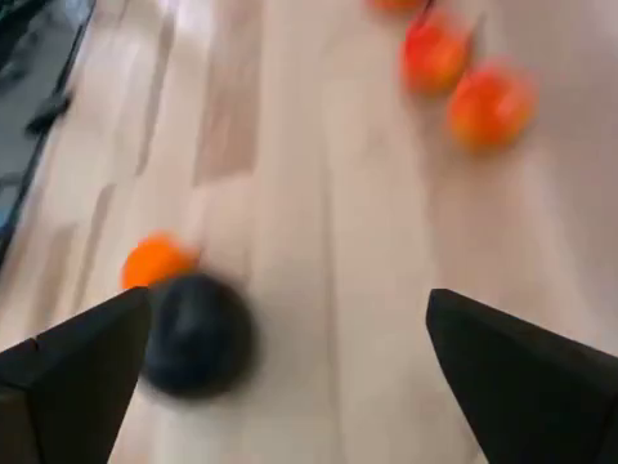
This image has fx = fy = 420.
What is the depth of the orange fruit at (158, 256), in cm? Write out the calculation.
Physical size ≈ 3.2 cm
Endpoints: (123, 270), (182, 248)
Size in the image = √((182 - 123)² + (270 - 248)²) = 63 px
Distance from the camera = focal length · physical size / size in the image = 420 · 3.2 / 63 = 21.3 cm
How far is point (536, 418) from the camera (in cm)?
7.1
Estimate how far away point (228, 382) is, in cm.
17.5
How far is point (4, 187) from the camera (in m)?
0.371
